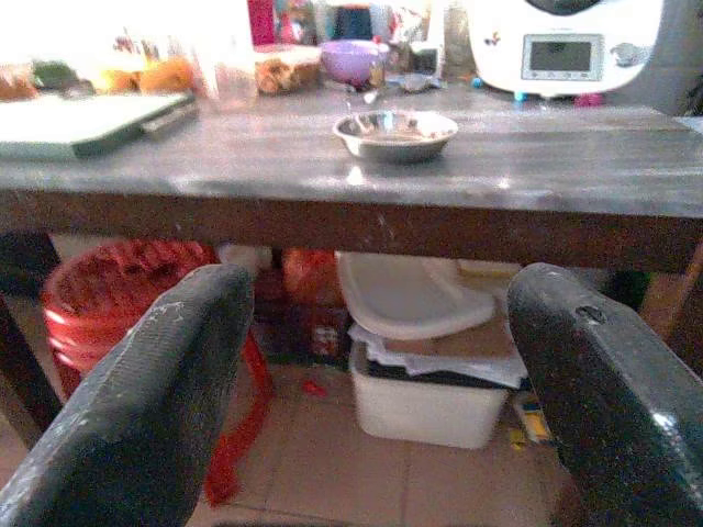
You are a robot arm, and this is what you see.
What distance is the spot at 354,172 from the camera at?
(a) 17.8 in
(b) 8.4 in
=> (a) 17.8 in
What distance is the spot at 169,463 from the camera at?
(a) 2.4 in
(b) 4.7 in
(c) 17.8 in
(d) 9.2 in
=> (a) 2.4 in
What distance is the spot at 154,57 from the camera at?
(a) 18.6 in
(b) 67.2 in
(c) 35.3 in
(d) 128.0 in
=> (c) 35.3 in
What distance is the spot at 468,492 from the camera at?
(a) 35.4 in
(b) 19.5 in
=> (a) 35.4 in
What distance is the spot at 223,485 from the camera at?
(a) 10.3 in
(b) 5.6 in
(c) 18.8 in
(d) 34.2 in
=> (d) 34.2 in
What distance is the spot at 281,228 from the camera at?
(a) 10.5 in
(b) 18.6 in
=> (b) 18.6 in
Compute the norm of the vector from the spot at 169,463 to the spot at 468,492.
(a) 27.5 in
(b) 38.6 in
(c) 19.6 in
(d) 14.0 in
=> (b) 38.6 in
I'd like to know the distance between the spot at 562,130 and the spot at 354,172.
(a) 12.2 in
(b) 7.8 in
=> (a) 12.2 in
